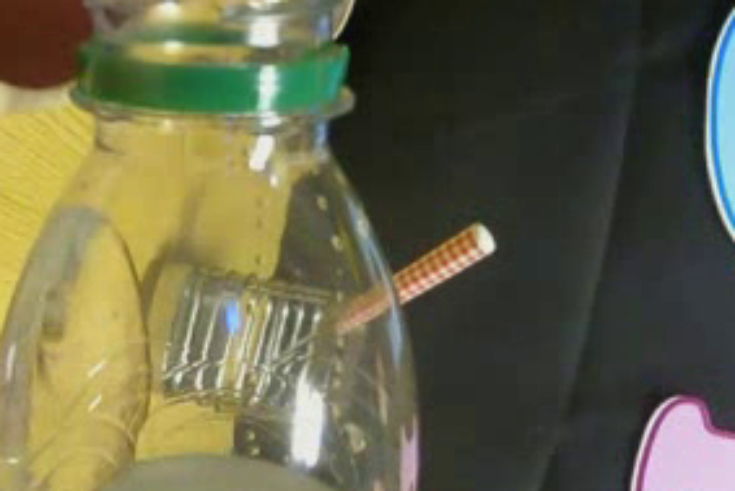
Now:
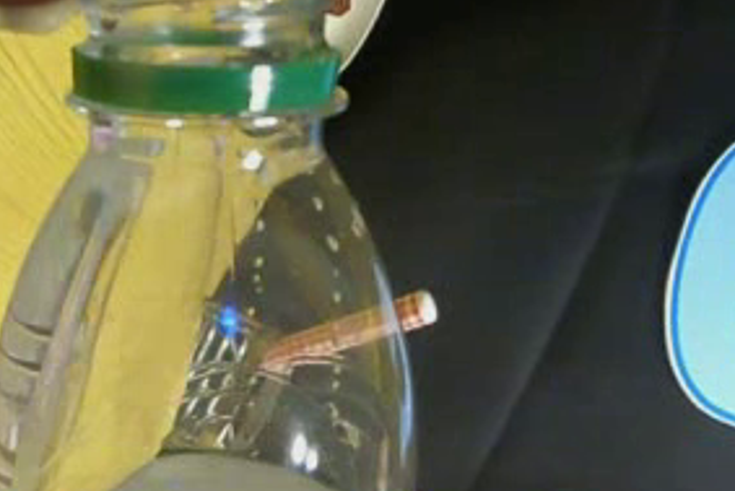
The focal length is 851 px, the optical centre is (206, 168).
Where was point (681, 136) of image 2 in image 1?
[682, 13]
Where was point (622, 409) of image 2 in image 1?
[696, 291]
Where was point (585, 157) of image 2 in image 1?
[597, 58]
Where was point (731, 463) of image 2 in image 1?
out of view
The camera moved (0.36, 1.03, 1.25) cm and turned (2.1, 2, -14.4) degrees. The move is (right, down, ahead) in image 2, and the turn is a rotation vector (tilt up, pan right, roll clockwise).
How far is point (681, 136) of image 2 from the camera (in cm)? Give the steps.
Same point in image 1: (682, 13)
Lens distortion: too large to triangulate
Estimated depth ≈ 60.0 cm
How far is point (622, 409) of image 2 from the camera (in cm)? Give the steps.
Same point in image 1: (696, 291)
Lens distortion: too large to triangulate
Estimated depth ≈ 53.3 cm
